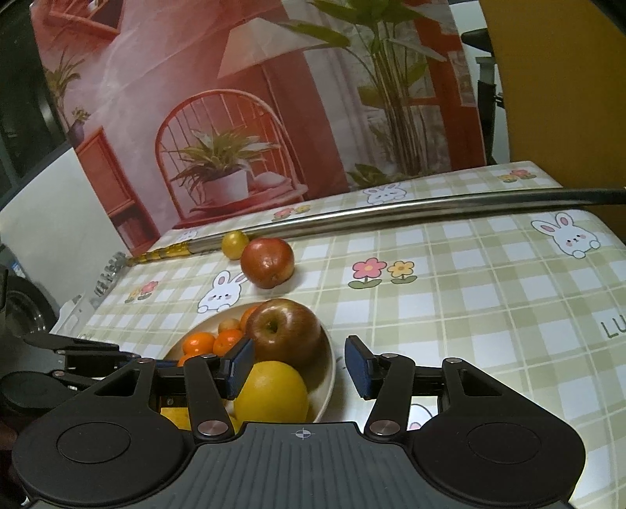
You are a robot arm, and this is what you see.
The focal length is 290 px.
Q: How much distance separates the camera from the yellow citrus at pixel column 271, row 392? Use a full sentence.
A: Along the camera's viewing axis, the yellow citrus at pixel column 271, row 392 is 18.7 centimetres out.
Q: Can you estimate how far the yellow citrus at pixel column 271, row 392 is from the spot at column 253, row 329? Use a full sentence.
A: Measured point to point, the spot at column 253, row 329 and the yellow citrus at pixel column 271, row 392 are 6.2 centimetres apart.
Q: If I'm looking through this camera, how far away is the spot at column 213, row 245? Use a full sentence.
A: The camera sees the spot at column 213, row 245 at a depth of 52.8 centimetres.
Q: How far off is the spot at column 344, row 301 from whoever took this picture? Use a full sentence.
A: The spot at column 344, row 301 sits 31.4 centimetres from the camera.
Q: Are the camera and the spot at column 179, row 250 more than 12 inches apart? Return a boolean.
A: true
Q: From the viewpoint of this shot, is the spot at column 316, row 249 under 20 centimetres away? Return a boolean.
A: false
